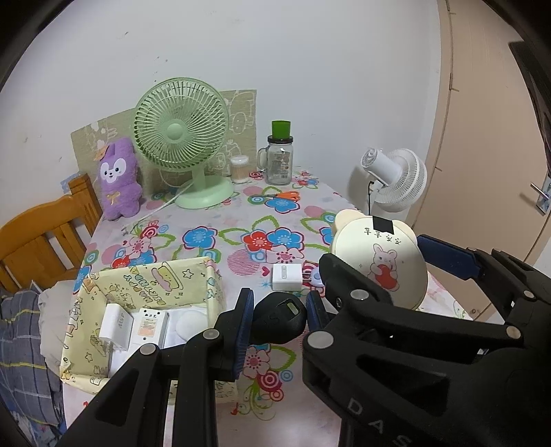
direct distance the white labelled box located at 149,326–the green desk fan located at 182,137	34.2cm
distance from camera to the white plug adapter located at 286,277	31.4cm
closer to viewer the purple plush toy located at 118,179 vs the tiny screen located at 280,320	The tiny screen
distance from camera to the white labelled box located at 149,326	23.1cm
farther one between the white fan located at 396,179 and the cotton-swab tub located at 240,170	The white fan
